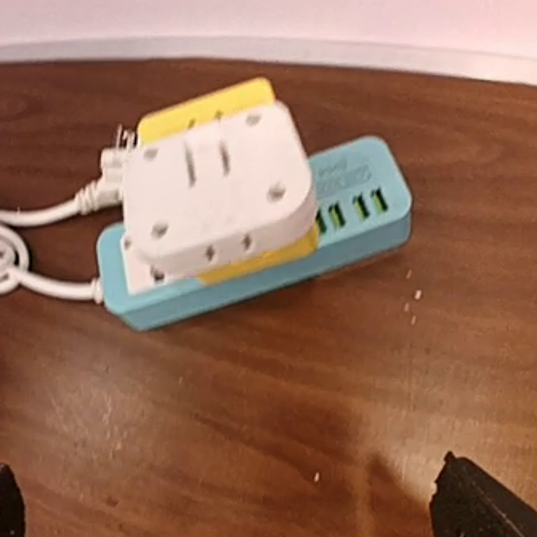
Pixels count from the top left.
<question>Would moving the teal power strip leftward in the camera view bring it horizontally closer to the white plug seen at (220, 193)?</question>
<answer>yes</answer>
<question>Which direction word would mislead someone about where the white plug is relative to the teal power strip, left or right?</question>
<answer>right</answer>
